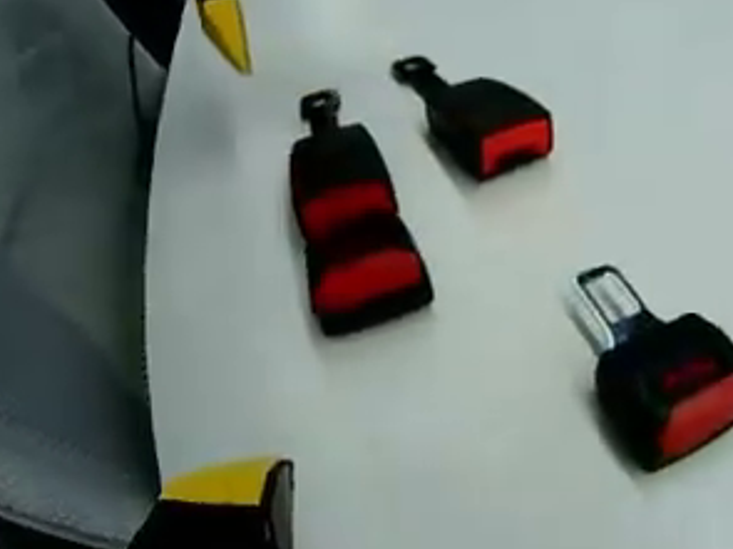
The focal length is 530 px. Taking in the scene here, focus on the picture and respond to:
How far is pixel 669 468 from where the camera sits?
0.535 feet

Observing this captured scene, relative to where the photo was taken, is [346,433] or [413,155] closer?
[346,433]

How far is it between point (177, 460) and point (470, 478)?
0.124m

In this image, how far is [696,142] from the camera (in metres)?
0.271

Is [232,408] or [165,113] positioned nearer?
[232,408]

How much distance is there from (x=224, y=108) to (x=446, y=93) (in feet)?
0.622

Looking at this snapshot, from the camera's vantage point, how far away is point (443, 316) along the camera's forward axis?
0.758 ft

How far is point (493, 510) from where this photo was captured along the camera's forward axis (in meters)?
0.173

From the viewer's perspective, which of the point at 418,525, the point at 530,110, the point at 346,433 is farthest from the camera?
the point at 530,110

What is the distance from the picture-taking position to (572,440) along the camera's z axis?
0.596 ft

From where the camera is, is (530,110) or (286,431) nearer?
(286,431)

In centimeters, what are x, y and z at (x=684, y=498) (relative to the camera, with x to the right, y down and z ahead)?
(10.8, 8.7, 15.5)

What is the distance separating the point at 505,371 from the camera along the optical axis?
0.208 metres

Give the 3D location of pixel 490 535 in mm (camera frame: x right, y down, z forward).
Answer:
(37, 93, 167)

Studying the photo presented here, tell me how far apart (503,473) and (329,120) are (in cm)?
24.7

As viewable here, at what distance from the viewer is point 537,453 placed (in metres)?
0.182

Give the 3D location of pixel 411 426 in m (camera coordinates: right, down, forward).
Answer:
(0.015, 0.059, 0.201)

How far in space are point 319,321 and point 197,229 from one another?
11.9 centimetres

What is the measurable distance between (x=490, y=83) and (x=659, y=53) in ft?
0.578

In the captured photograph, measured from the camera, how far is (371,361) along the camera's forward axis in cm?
22.4

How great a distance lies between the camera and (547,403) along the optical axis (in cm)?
19.4

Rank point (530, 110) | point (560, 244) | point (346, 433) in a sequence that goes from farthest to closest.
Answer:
point (530, 110) > point (560, 244) > point (346, 433)

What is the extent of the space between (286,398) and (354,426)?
0.107ft
